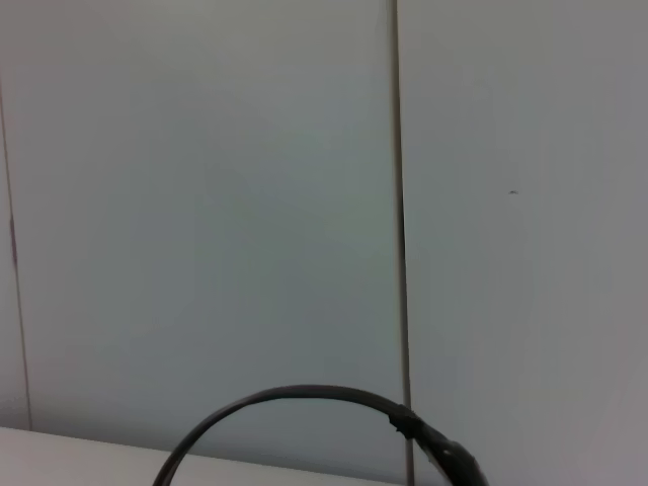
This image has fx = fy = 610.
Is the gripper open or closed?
No gripper jaws clearly visible

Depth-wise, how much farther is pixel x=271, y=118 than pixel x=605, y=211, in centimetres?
8.8

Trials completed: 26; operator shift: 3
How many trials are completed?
26 trials

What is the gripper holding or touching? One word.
Unclear

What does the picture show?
A dark, curved cable-like loop arches up in front of plain grey panels with a dark vertical seam between them.

